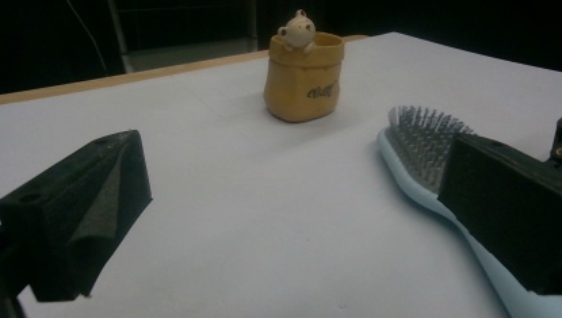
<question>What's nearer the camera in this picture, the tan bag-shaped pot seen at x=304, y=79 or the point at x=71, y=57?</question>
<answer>The tan bag-shaped pot seen at x=304, y=79.</answer>
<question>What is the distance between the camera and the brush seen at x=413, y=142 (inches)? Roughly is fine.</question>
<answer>The depth is 9 inches.</answer>
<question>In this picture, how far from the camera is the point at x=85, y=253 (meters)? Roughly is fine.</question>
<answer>Depth: 0.06 meters.</answer>
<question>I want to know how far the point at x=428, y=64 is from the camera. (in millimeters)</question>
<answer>I'd estimate 498 millimeters.</answer>
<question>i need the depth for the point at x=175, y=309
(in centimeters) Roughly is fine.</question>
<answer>It's 15 centimeters away.</answer>
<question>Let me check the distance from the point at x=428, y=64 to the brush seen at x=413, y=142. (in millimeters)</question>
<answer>The distance is about 330 millimeters.</answer>
